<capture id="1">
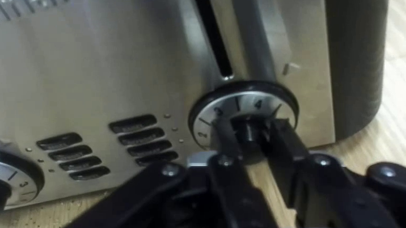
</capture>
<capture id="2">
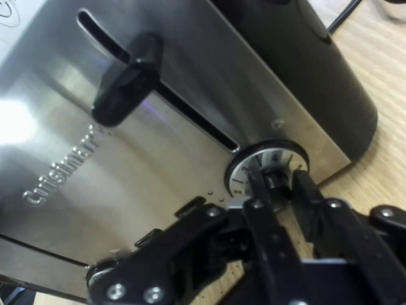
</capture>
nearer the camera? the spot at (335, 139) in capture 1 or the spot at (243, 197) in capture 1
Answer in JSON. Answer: {"answer": "spot at (243, 197) in capture 1"}
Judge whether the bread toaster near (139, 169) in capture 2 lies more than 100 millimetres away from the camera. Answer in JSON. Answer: {"answer": true}
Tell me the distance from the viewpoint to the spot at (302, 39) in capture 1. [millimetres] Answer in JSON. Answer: {"answer_mm": 149}
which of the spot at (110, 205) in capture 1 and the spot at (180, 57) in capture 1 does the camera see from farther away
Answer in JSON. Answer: {"answer": "spot at (180, 57) in capture 1"}
